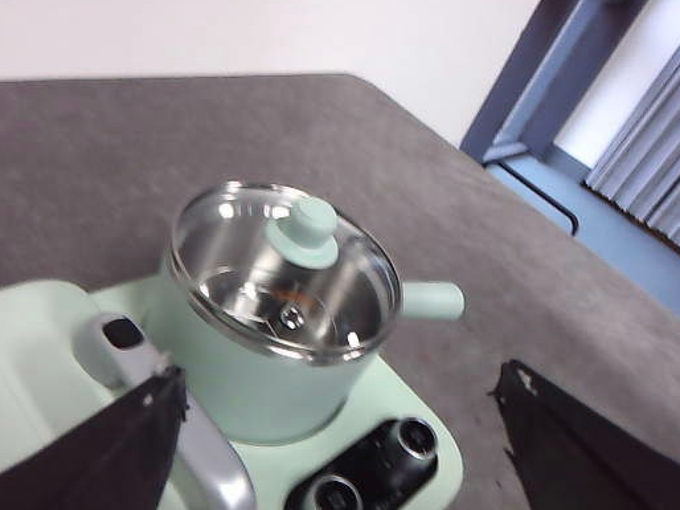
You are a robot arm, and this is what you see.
Input: camera to the spot at pixel (295, 470) distance pls
[cm] Round it. Answer in JSON.
Output: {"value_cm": 38}
Input: Can you tell me whether the spot at pixel (77, 265) or the spot at pixel (197, 309) is closer to the camera? Answer in JSON.
Output: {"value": "spot at pixel (197, 309)"}
Input: Range to the spot at pixel (483, 269), in cm? Round it. Answer in JSON.
Output: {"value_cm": 77}
Input: Is it the spot at pixel (181, 28) or the spot at pixel (127, 378) that's closer to the camera? Answer in JSON.
Output: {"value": "spot at pixel (127, 378)"}
